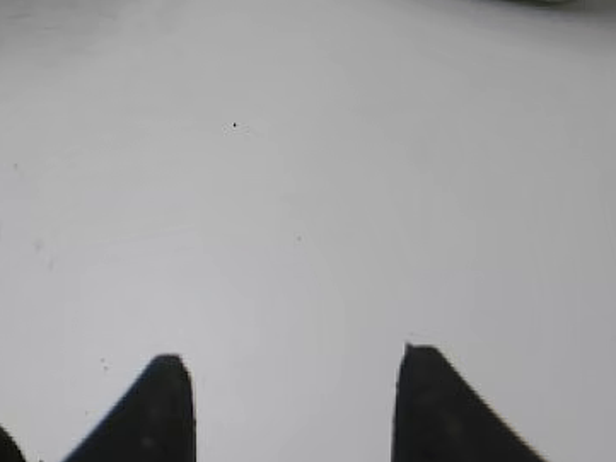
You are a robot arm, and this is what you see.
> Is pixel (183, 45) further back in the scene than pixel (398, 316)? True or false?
true
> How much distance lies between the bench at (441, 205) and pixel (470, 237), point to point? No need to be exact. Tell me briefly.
2cm
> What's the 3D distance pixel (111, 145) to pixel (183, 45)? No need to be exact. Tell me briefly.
Close to 8cm.
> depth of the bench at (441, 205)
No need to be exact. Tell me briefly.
Approximately 42cm.
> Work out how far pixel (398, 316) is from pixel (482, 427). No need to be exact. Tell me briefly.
It's about 29cm.
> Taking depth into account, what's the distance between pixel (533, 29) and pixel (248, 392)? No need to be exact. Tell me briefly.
Close to 28cm.
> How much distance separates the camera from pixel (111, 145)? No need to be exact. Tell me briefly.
The camera is 42cm from pixel (111, 145).
